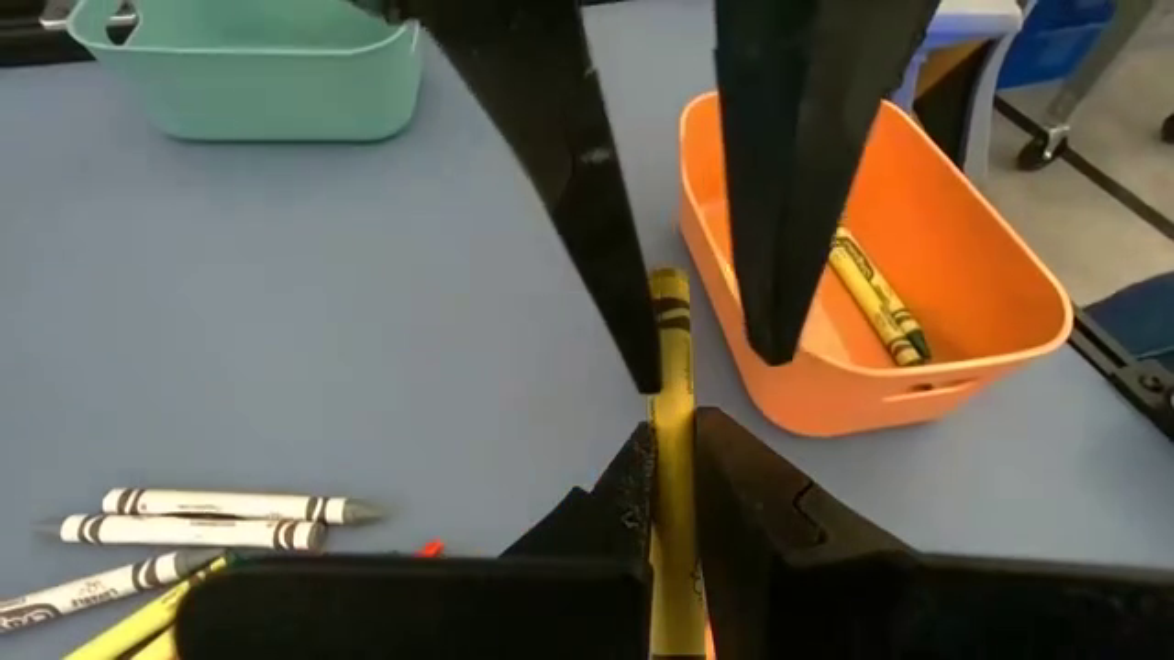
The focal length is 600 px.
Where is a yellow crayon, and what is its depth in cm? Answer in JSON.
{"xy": [679, 594], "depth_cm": 8.7}
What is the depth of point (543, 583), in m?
0.035
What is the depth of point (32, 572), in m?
0.183
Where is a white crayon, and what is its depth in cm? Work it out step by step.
Pixel: (156, 530)
Edge pixels: (50, 527), (323, 536)
Span in the image = sqrt((323 - 50)**2 + (536 - 527)**2) = 273 px
Real span ~ 8.7 cm
Distance from the camera = focal length * real span / span in the image = 600 * 8.7 / 273 = 19.1 cm
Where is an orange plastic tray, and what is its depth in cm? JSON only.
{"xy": [984, 296], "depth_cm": 22.4}
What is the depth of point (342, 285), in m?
0.262
